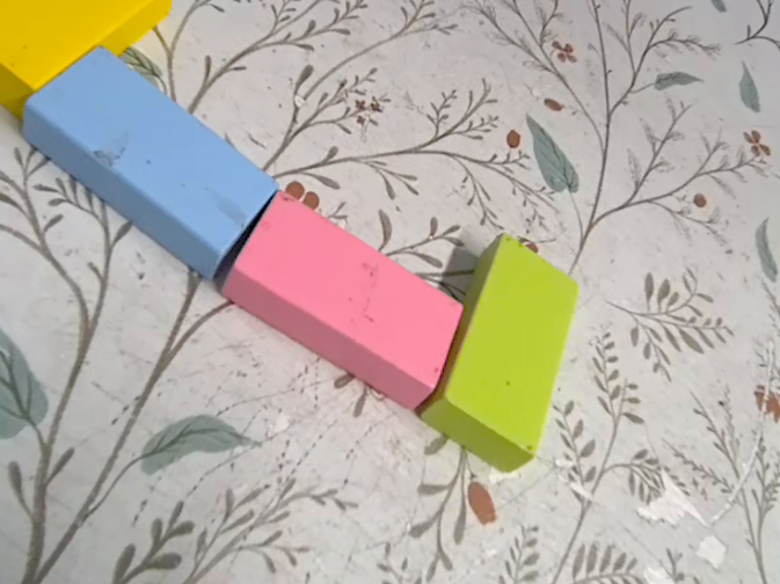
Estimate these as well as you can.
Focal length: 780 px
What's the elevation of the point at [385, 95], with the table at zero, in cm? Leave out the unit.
0.0
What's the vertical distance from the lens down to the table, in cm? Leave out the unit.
18.3
